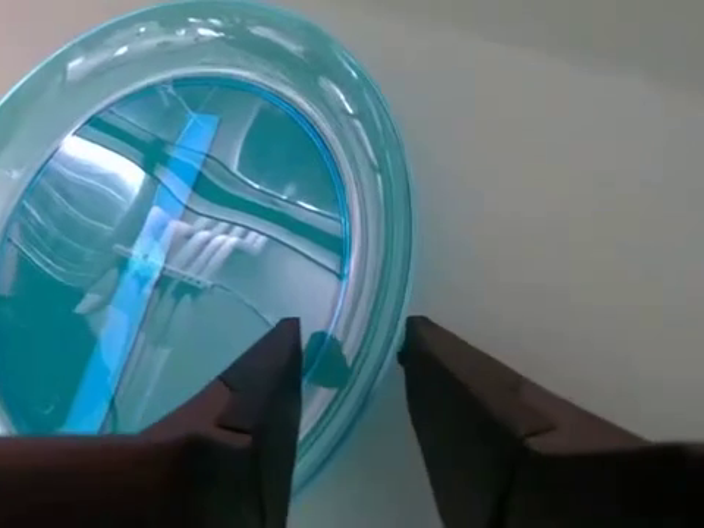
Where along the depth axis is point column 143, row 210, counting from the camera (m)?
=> around 0.134 m
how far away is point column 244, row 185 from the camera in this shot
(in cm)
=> around 12.9 cm
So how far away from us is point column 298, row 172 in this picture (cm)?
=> around 12.7 cm
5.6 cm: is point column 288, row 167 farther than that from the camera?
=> yes
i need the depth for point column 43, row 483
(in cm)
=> around 3.3 cm
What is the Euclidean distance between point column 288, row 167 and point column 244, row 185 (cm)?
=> around 1.3 cm
